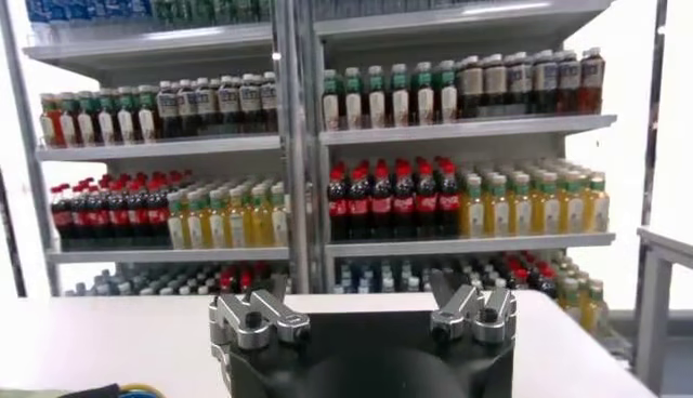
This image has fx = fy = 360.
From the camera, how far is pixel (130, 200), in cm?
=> 120.6 centimeters or so.
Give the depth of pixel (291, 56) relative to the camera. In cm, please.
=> Its depth is about 98.3 centimeters.
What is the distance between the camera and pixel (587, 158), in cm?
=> The depth is 139.3 centimeters.
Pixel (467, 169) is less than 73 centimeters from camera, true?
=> No.
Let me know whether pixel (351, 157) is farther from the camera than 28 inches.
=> Yes.
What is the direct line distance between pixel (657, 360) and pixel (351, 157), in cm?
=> About 109.9 centimeters.
